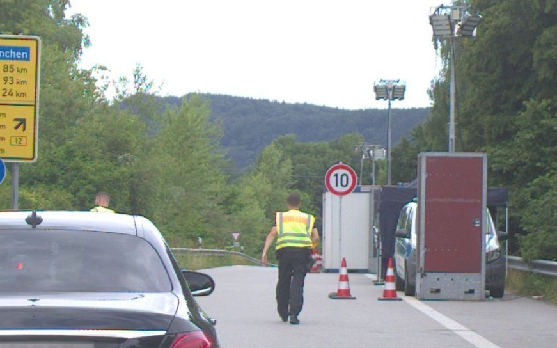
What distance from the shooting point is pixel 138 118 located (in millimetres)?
61964

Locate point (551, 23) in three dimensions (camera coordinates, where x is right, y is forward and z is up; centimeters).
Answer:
(725, 5862, 396)

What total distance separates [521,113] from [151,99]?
49.3 ft

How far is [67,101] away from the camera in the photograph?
6081cm

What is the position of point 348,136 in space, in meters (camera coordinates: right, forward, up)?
(1.30, 40.76, 0.68)

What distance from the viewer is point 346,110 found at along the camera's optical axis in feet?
133

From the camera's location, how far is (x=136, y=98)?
207 feet

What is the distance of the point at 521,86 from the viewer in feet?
196

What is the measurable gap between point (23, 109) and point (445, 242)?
1396 cm

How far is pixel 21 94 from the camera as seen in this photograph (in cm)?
5056

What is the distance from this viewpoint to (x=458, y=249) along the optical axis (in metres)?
40.2

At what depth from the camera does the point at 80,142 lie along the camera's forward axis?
62.3 m

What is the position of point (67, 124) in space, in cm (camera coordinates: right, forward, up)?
(-582, 6037, 136)

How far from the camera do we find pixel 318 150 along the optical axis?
40.7m
